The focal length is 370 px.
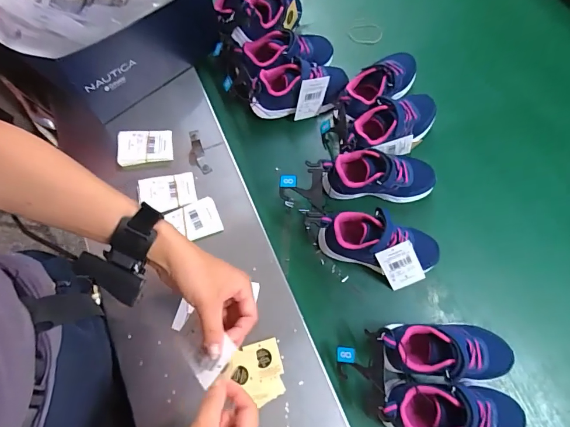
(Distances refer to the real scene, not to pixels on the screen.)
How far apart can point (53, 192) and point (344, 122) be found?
0.430m

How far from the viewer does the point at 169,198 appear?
1.783ft

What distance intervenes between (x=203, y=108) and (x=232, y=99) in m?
0.052

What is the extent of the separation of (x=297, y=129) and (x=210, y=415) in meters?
0.456

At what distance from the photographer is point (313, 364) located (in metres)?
0.478

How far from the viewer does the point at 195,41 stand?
587 millimetres

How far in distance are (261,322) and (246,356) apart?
0.161 ft

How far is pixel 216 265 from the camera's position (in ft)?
1.212

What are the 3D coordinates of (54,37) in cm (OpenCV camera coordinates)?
(-34.3, -26.1, 54.9)

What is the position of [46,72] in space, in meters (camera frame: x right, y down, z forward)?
(-0.329, -0.195, 0.510)

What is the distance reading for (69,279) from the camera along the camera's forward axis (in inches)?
17.10

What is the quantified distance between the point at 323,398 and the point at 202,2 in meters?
0.560

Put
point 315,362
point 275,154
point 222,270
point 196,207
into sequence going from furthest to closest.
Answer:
point 275,154 > point 196,207 > point 315,362 > point 222,270

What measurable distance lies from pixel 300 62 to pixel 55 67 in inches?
13.52

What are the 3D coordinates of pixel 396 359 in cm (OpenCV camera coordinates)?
(14.2, 18.5, 47.0)

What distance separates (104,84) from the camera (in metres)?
0.534

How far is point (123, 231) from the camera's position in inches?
13.63

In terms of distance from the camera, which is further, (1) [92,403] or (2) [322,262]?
(2) [322,262]

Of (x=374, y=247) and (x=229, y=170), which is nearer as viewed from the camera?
(x=374, y=247)

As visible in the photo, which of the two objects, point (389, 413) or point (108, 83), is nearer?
point (389, 413)

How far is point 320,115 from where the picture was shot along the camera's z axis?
2.074 feet

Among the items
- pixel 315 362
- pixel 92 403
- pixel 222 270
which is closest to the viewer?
pixel 222 270

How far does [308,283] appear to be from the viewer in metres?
0.543
